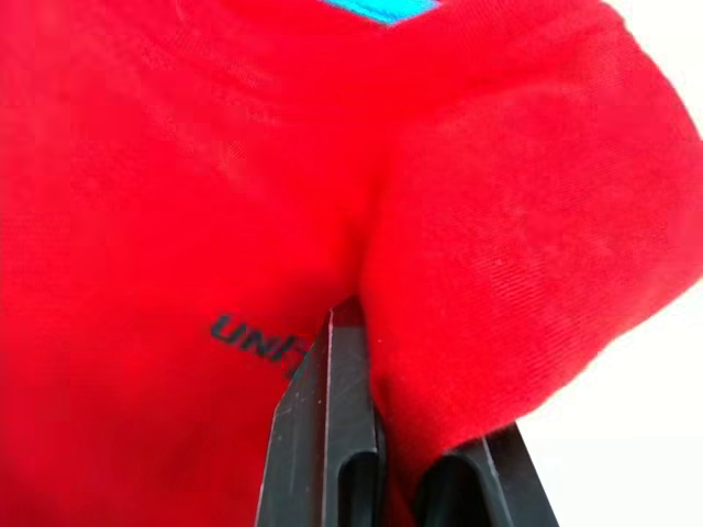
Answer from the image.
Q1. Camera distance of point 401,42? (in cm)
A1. About 9.0 centimeters.

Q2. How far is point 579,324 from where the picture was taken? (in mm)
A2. About 60 millimeters.

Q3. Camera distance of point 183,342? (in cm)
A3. About 9.4 centimeters.

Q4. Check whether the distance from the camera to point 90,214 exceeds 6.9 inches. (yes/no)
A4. No.

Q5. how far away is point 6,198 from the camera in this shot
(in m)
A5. About 0.093 meters.

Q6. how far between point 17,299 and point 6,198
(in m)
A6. About 0.022 meters.

